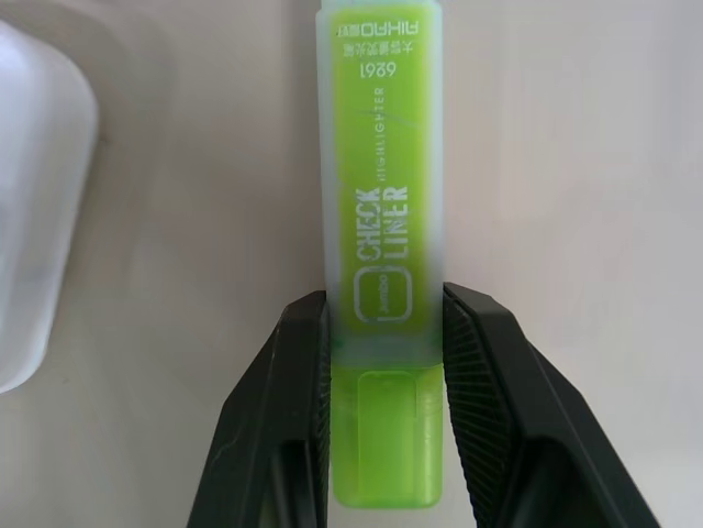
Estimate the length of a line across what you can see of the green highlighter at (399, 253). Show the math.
Real size ≈ 2.2 cm
Edges: (326, 254), (441, 253)
Size in the image = sqrt((441 - 326)^2 + (254 - 253)^2) = 115 px
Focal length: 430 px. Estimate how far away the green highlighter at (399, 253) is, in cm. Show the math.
Depth = focal length * real size / size in the image = 430 * 2.2 / 115 = 8.2 cm
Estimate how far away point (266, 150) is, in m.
0.10
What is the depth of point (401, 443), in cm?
9.0
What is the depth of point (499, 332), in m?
0.07
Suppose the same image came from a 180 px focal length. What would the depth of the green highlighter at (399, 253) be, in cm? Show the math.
Depth = focal length * real size / size in the image = 180 * 2.2 / 115 = 3.4 cm
